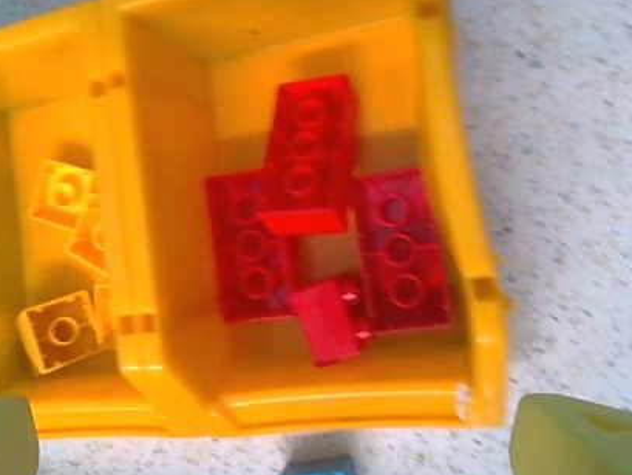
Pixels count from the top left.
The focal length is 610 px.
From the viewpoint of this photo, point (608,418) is 3 inches away.
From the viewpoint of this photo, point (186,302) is 9 inches away.
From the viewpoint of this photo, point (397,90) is 10 inches away.
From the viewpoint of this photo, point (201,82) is 11 inches away.
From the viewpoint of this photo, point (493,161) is 10 inches away.
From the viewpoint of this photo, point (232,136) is 11 inches away.
